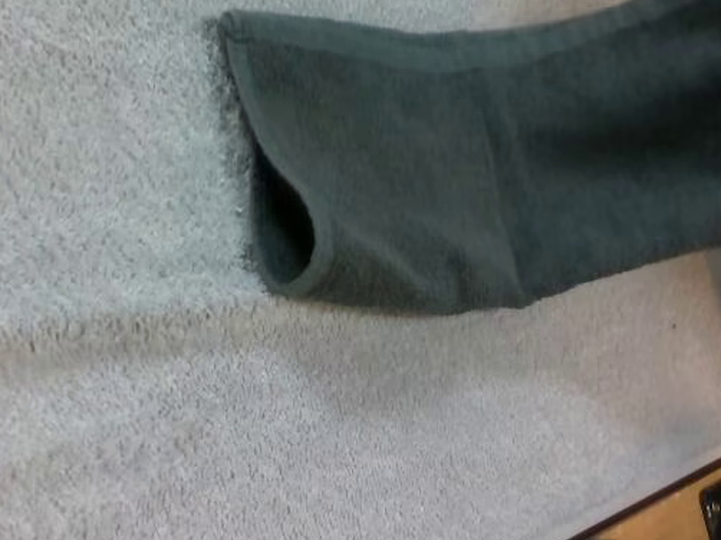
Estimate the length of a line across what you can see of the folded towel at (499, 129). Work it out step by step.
Actual size ≈ 14.5 cm
Edge pixels: (487, 32), (522, 307)
Size in the image = √((522 − 487)² + (307 − 32)²) = 277 px
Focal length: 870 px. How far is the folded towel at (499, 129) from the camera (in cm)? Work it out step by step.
Depth = focal length × actual size ÷ size in the image = 870 × 14.5 ÷ 277 = 45.5 cm
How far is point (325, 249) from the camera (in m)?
0.350
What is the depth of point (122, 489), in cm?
30.1
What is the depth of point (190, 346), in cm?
32.7
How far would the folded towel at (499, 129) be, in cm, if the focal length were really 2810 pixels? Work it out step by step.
Depth = focal length × actual size ÷ size in the image = 2810 × 14.5 ÷ 277 = 147.1 cm
